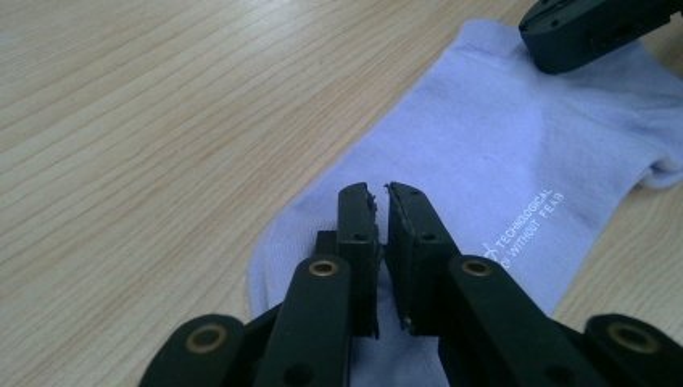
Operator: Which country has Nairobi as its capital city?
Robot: Kenya.
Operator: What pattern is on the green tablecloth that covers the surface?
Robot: No green tablecloth; the surface is bare wood-grain.
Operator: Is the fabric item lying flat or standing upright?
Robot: The fabric item is lying flat on the surface.
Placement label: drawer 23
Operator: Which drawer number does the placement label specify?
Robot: The placement label specifies drawer 23.
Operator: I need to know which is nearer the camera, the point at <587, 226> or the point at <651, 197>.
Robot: The point at <587, 226>
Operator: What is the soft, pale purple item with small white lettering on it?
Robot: It is a sock.
